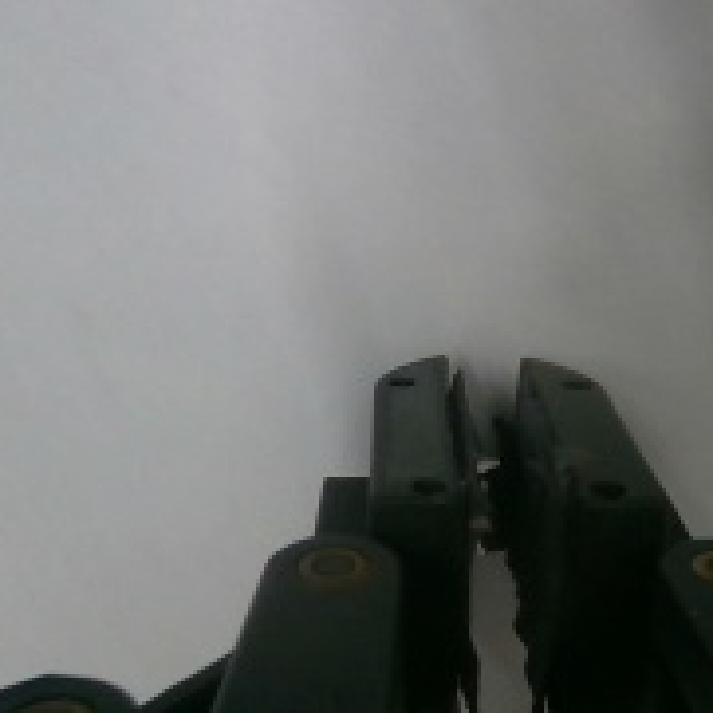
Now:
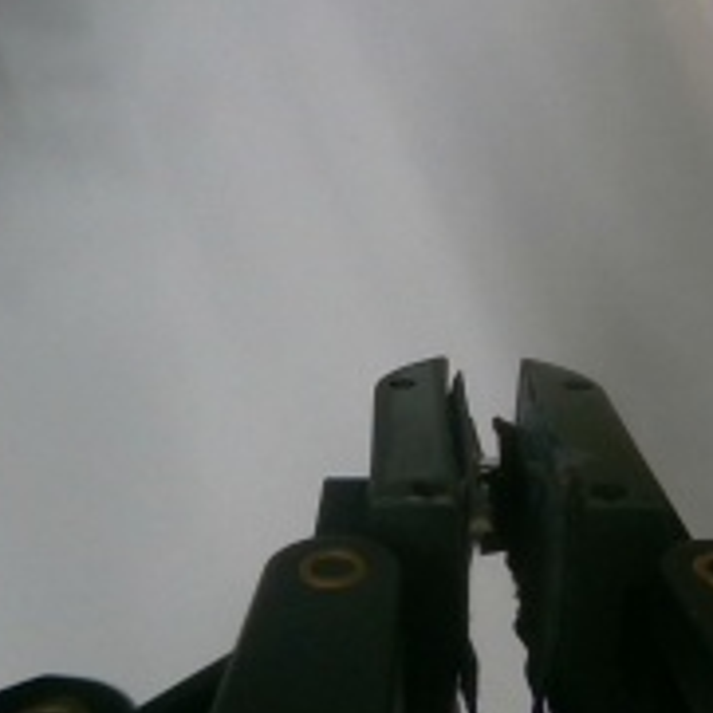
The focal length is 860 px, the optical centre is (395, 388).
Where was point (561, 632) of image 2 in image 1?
on the gripper
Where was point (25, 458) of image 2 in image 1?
out of view
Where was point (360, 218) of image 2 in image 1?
[469, 103]
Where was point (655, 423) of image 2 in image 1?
out of view
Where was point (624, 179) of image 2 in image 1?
out of view
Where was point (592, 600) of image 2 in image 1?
on the gripper
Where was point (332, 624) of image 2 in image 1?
on the gripper
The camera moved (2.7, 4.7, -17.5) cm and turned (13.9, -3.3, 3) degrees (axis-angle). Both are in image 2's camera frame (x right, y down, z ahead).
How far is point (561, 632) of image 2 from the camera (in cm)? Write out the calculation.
Same point in image 1: it moves with the camera, so can't triangulate
Depth ≈ 7.5 cm
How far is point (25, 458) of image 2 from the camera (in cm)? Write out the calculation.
Same point in image 1: out of view, so can't triangulate
Depth ≈ 28.5 cm
